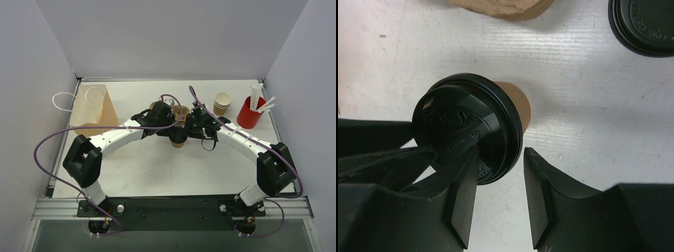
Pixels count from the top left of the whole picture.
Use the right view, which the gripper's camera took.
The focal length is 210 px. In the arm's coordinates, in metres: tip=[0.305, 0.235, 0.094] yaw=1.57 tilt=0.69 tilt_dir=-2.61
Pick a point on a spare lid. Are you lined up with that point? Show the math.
Spare lid: pixel (645, 24)
Going straight down, the gripper lands at: (500, 151)
Error right in the picture ≈ 0.089 m
Error up in the picture ≈ 0.092 m
Picture right, in the arm's axes = (cos(yaw), sin(yaw)) = (cos(1.57), sin(1.57)) = (0.001, 1.000)
Picture up, in the arm's axes = (-sin(yaw), cos(yaw)) = (-1.000, 0.001)
Move = error right × picture right + error up × picture up = 0.089 × (0.001, 1.000) + 0.092 × (-1.000, 0.001) = (-0.092, 0.089) m
Target = tip + move = (0.305, 0.235) + (-0.092, 0.089) = (0.213, 0.324) m
Distance to move = √((-0.092)² + 0.089²) = 0.128 m
Lined up (within 0.02 m)? 0.128 ≥ 0.02, so no
